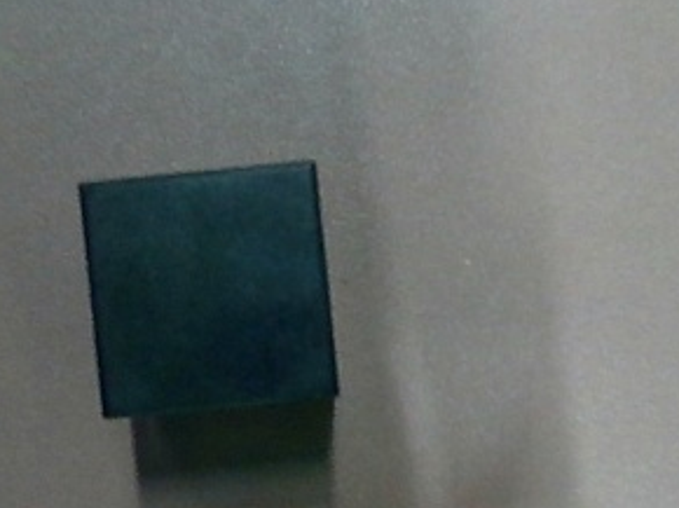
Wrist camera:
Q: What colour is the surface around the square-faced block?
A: Grey
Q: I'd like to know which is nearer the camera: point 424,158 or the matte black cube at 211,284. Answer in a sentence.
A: Comparing how far point 424,158 and the matte black cube at 211,284 are from the camera, the nearer is the matte black cube at 211,284.
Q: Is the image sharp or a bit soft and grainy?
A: A bit soft and grainy
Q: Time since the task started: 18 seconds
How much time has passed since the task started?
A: 18 seconds
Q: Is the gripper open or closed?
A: No gripper fingers are visible in the photo, so it can't be told.
